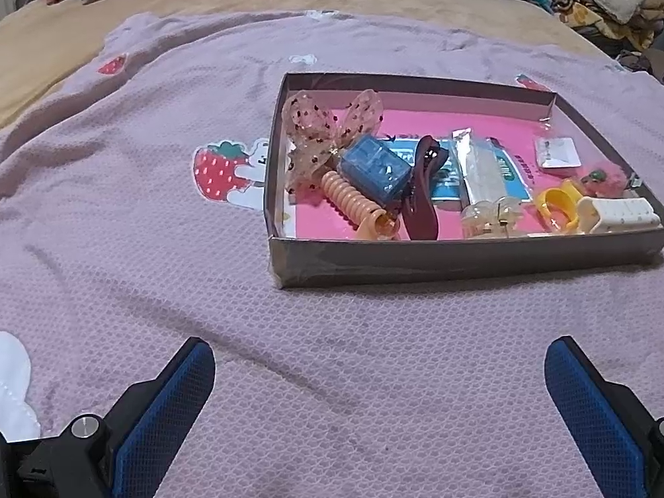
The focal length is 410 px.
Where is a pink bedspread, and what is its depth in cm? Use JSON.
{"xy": [312, 373], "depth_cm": 19.3}
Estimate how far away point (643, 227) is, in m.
0.26
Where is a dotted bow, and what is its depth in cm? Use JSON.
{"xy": [308, 124], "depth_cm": 29.9}
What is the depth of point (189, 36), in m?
0.48
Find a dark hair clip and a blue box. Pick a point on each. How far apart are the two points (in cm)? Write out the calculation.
Dark hair clip: at (424, 201), depth ≈ 26.4 cm
Blue box: at (375, 168), depth ≈ 27.2 cm
Difference in the image plane ≈ 4.0 cm
Depth difference = 27.2 − 26.4 = 0.8 cm
Straight-line distance = √(difference in the image plane² + depth difference²) = √(4.0² + 0.8²) = 4.1 cm
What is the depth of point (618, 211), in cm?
26.0
